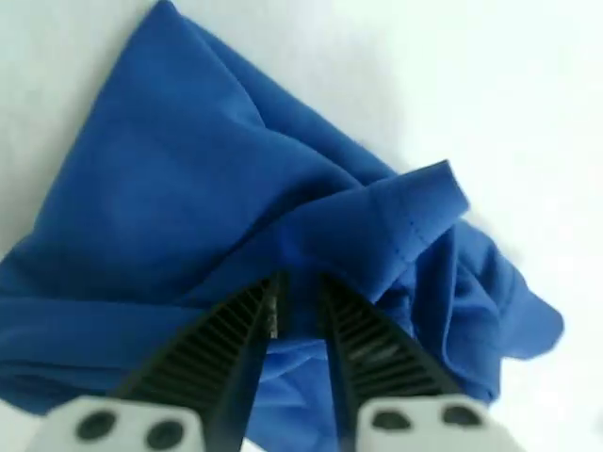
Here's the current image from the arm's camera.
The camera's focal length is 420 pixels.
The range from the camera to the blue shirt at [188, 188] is 136 millimeters.
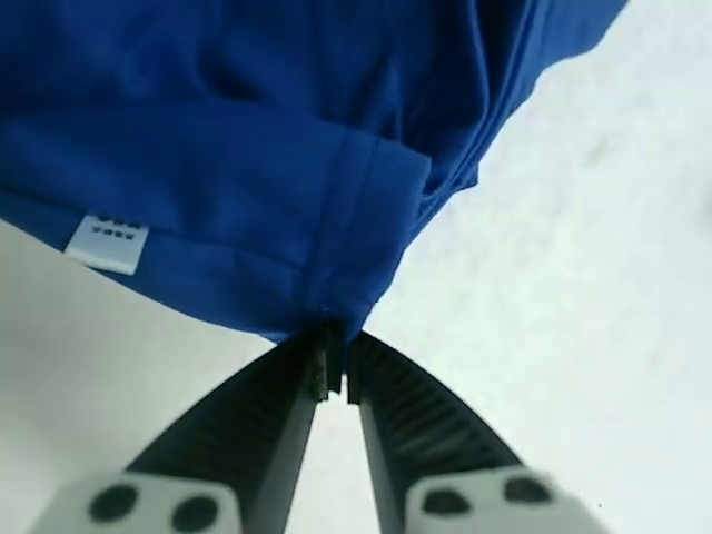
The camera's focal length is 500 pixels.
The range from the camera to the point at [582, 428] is 182 millimeters.
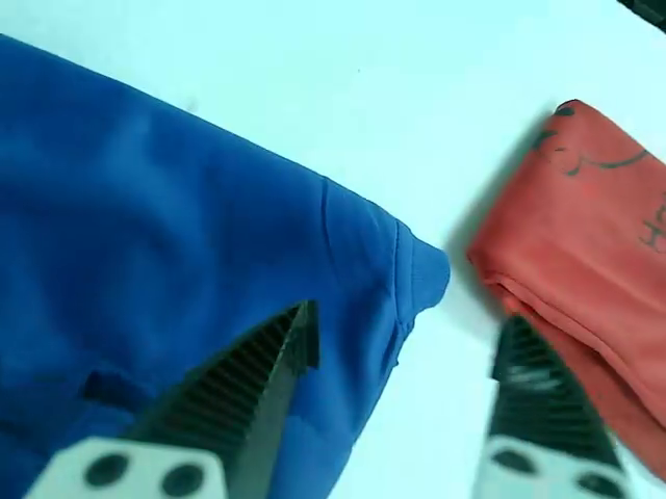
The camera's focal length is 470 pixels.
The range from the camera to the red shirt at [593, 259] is 236 millimeters.
